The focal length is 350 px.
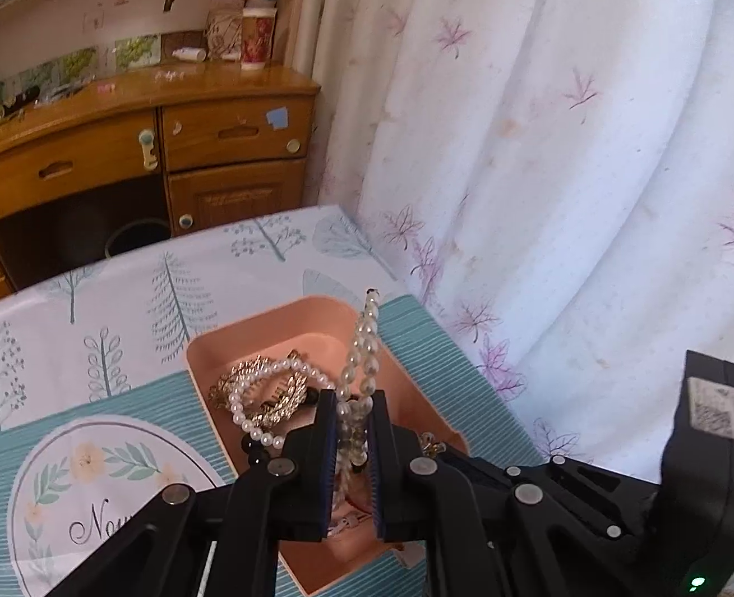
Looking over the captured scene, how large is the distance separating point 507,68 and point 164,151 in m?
0.651

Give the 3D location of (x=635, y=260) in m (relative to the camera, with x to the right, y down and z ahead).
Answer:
(0.261, -0.038, 0.257)

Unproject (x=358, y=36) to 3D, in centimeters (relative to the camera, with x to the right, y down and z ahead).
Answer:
(-1.0, -49.1, 50.6)

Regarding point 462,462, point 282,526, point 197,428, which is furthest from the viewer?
point 197,428

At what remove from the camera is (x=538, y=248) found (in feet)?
1.240

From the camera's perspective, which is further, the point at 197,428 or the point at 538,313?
the point at 538,313

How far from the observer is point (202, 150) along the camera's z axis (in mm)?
631

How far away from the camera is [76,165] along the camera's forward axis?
1.572ft

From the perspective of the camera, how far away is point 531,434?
0.404 meters

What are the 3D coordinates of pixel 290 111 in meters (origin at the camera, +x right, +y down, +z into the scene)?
(-0.166, -0.415, 0.667)

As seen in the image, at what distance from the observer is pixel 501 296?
1.553 ft

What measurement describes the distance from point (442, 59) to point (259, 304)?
419 mm

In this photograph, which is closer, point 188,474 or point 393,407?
point 188,474

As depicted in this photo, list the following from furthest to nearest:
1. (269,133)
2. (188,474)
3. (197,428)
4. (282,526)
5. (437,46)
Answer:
(269,133) > (437,46) > (197,428) > (188,474) > (282,526)

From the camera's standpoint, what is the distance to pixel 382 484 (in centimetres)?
7.3

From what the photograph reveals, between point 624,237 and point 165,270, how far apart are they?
46.0 centimetres

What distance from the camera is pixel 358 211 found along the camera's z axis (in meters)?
0.623

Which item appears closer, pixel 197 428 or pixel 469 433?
pixel 197 428

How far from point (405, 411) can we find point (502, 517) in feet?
0.605

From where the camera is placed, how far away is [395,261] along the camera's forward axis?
0.693m

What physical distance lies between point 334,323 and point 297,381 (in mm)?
64

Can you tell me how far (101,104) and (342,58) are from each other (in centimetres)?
51.9

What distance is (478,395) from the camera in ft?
0.934
